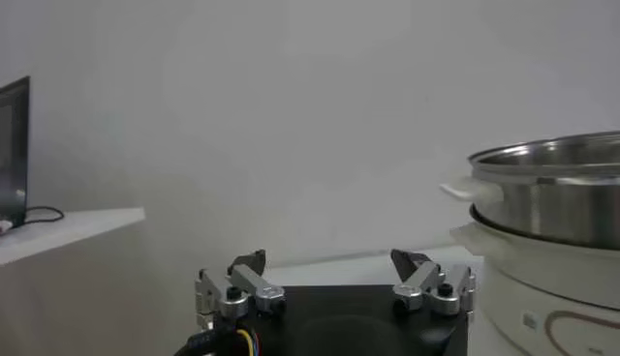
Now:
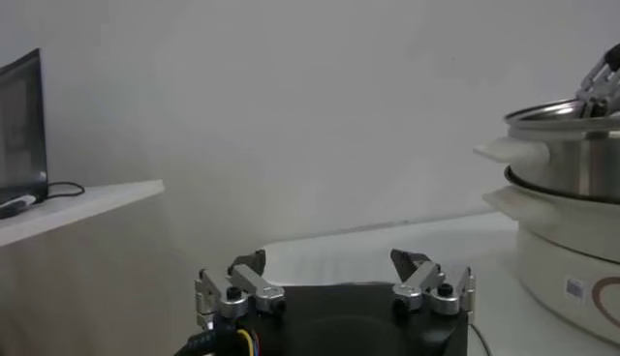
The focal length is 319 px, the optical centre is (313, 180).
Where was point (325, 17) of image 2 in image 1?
[308, 57]
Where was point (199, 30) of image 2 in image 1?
[188, 63]
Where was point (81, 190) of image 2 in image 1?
[60, 215]
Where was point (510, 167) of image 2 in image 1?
[474, 206]
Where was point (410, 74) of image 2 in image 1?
[387, 111]
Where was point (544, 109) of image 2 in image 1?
[506, 151]
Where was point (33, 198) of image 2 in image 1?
[10, 224]
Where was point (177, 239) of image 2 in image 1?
[156, 266]
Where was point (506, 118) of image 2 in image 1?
[469, 158]
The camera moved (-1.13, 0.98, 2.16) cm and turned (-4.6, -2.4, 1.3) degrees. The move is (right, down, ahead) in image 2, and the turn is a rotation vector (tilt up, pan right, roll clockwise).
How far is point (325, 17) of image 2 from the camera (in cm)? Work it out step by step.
Match in image 1: (308, 57)
Lens distortion: small
With the camera's turn undone = (308, 57) rotated by (4.6, 2.4, -1.3) degrees = (318, 27)
Parallax in y = 27 - 17 = 10 px
Pixels from centre = 27 - 180 = -153 px
Depth = (focal length * move down - pixels from centre * move ahead) / parallax = (319 * 0.98 - (-153) * 2.16) / 10 = (312.62 - (-330.48)) / 10 = 643.1 / 10 = 64.3 cm
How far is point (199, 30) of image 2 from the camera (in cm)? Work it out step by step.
Match in image 1: (188, 63)
Lens distortion: small
With the camera's turn undone = (188, 63) rotated by (4.6, 2.4, -1.3) degrees = (196, 38)
Parallax in y = 38 - 30 = 8 px, too small to triangulate
Depth by eye ≈ 67.6 cm
